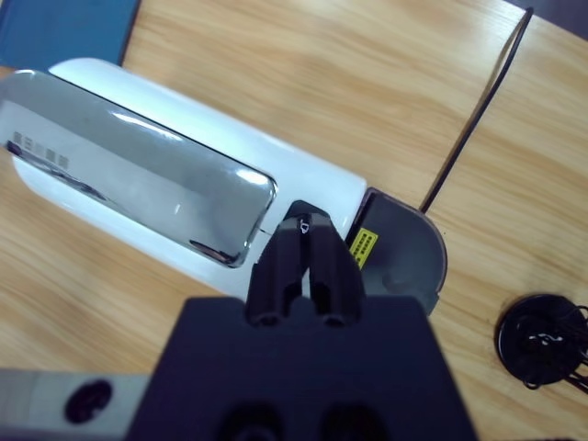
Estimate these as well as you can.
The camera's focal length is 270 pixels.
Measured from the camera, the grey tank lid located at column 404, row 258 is 0.178m away.
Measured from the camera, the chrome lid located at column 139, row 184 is 0.140m away.
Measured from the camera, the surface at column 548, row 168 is 0.325m away.
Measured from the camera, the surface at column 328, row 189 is 0.139m away.
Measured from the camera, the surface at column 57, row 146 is 0.143m away.
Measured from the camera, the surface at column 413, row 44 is 0.337m away.
